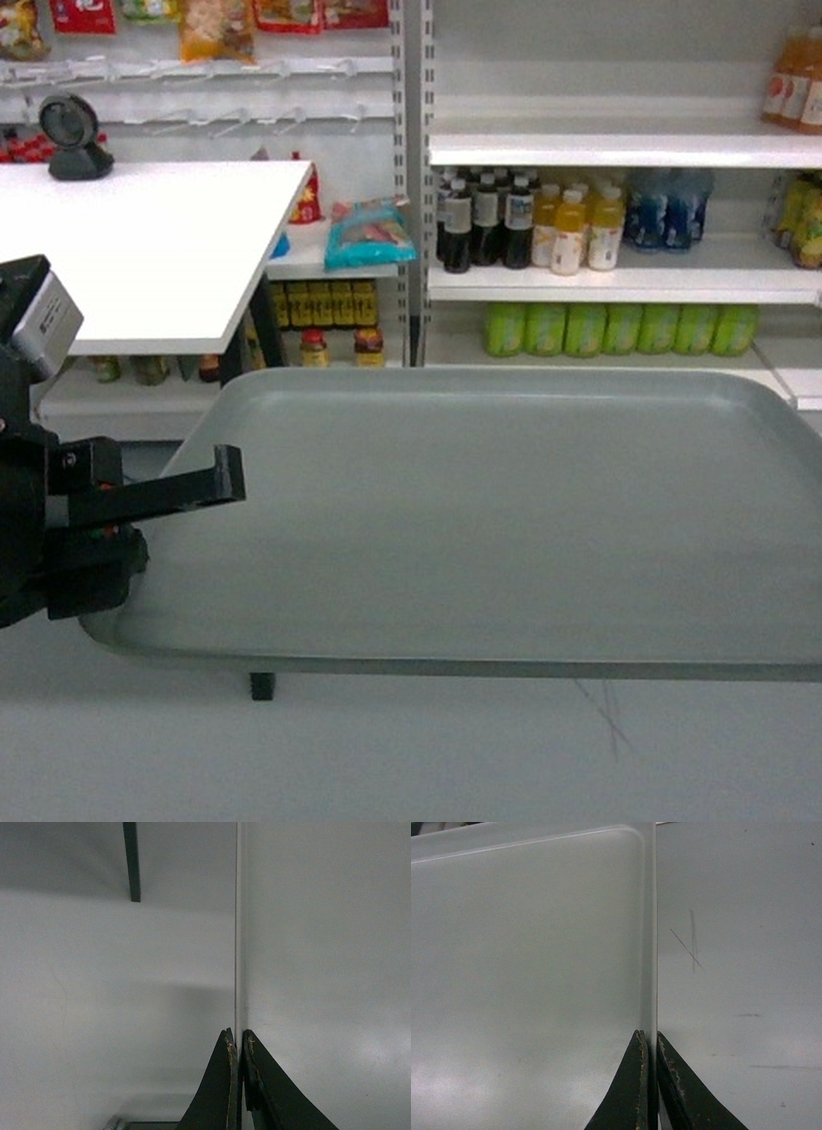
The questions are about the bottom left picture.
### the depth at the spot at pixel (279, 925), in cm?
47.9 cm

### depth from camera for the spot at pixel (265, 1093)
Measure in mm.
69 mm

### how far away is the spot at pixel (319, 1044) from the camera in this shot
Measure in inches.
17.8 in

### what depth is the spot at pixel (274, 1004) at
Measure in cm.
45.9 cm

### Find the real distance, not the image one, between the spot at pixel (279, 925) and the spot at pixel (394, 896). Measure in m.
0.178 m

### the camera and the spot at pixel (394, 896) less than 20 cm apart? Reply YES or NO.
NO

